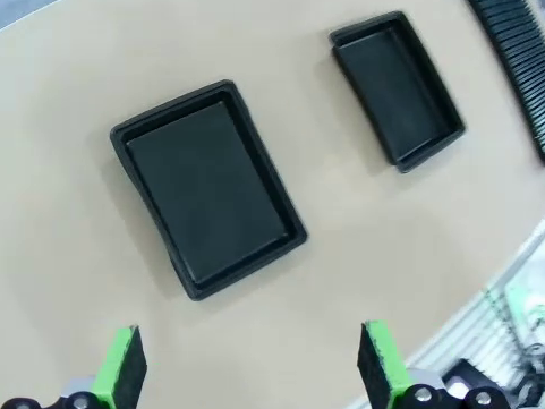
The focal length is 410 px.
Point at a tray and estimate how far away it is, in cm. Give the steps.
Position in the image: (195, 156)
Edge pixels: (167, 103), (252, 272)
Span in the image = √((252 - 167)² + (272 - 103)²) = 189 px
Real span ≈ 19.0 cm
Depth = focal length × real span / span in the image = 410 × 19.0 / 189 = 41.2 cm
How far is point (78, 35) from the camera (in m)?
0.40
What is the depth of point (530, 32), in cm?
58.4
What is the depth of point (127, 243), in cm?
40.2
